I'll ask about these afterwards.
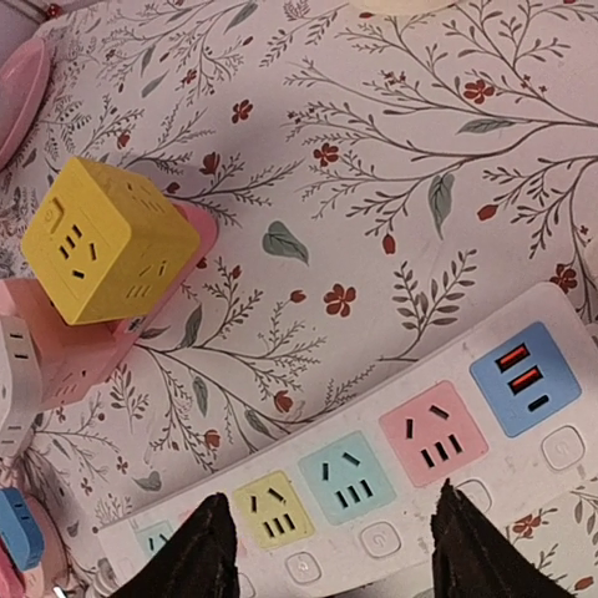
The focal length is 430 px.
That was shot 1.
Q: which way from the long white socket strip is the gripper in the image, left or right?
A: left
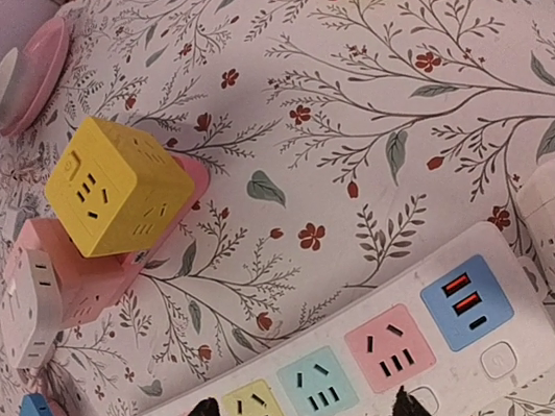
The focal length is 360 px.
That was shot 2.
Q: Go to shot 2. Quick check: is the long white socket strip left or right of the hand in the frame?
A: right
